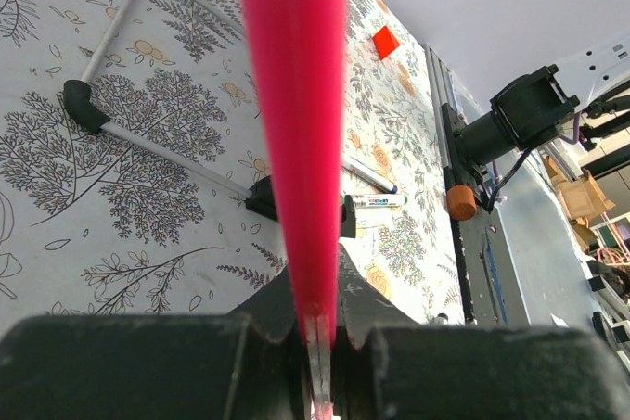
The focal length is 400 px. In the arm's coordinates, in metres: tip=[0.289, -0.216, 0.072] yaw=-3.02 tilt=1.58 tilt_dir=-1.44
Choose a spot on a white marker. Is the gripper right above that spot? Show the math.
White marker: at (366, 201)
Spot straight below the gripper: (226, 310)
Gap right in the picture ≈ 0.104 m
Gap up in the picture ≈ 0.127 m
Picture right, in the arm's axes = (cos(yaw), sin(yaw)) = (cos(-3.02), sin(-3.02)) = (-0.993, -0.121)
Picture up, in the arm's axes = (-sin(yaw), cos(yaw)) = (0.121, -0.993)
Move = gap right * picture right + gap up * picture up = 0.104 * (-0.993, -0.121) + 0.127 * (0.121, -0.993) = (-0.088, -0.139) m
Target = tip + move = (0.289, -0.216) + (-0.088, -0.139) = (0.201, -0.355) m
Distance to move = sqrt((-0.088)^2 + (-0.139)^2) = 0.165 m
Lined up (within 0.02 m)? 0.165 >= 0.02, so no
